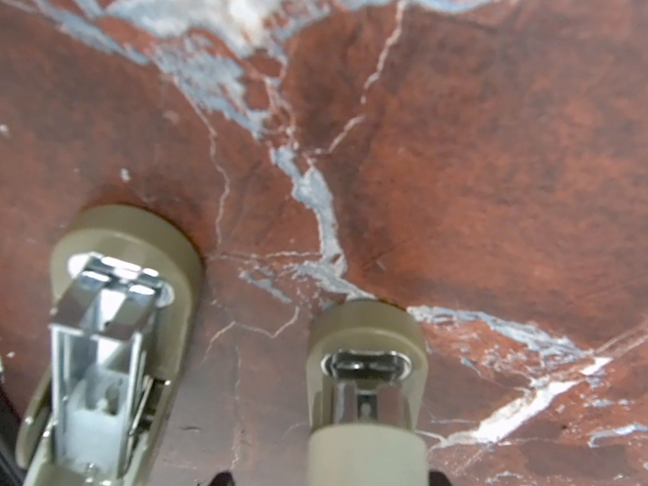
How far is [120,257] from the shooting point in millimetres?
81

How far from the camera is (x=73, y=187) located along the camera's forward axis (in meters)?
0.08

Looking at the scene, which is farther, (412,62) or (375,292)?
(375,292)

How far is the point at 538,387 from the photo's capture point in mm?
110

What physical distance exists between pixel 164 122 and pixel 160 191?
0.01 meters

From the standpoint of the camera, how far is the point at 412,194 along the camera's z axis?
0.08 meters

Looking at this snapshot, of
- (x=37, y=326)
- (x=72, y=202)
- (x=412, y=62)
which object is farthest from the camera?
(x=37, y=326)

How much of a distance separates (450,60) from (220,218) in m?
0.05

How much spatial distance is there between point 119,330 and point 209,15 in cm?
5.2

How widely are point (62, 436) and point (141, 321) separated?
3.8cm

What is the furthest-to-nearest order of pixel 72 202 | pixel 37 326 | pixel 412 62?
pixel 37 326, pixel 72 202, pixel 412 62

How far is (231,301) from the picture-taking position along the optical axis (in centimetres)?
9.7

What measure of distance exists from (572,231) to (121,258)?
0.275 ft

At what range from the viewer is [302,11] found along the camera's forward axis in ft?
0.20

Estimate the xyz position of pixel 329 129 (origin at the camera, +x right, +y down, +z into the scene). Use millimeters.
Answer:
(1, -17, 71)

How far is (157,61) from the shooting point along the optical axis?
2.62 inches

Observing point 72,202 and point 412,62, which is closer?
point 412,62

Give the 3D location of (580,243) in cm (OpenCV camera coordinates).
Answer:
(4.9, 0.0, 8.2)

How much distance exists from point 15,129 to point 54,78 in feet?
0.04

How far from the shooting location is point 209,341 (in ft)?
0.35

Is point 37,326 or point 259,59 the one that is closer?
point 259,59

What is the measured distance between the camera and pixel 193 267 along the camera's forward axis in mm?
87

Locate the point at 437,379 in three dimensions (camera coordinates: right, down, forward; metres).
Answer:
(0.029, 0.033, 0.110)
